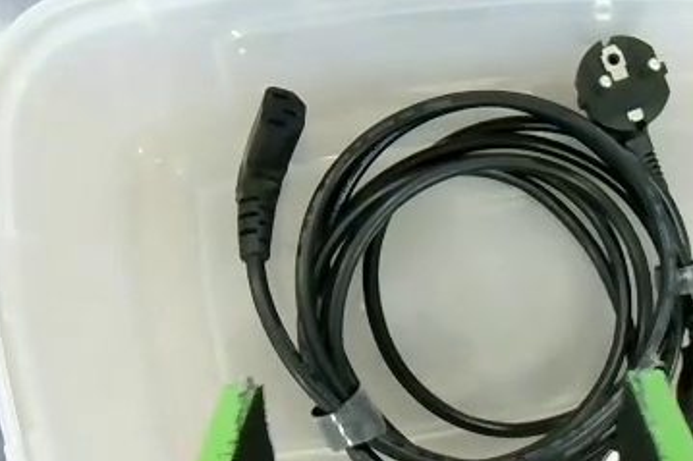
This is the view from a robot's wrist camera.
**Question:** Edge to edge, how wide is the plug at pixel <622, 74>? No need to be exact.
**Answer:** 4 centimeters.

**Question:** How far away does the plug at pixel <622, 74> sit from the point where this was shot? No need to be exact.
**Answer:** 27 centimeters.

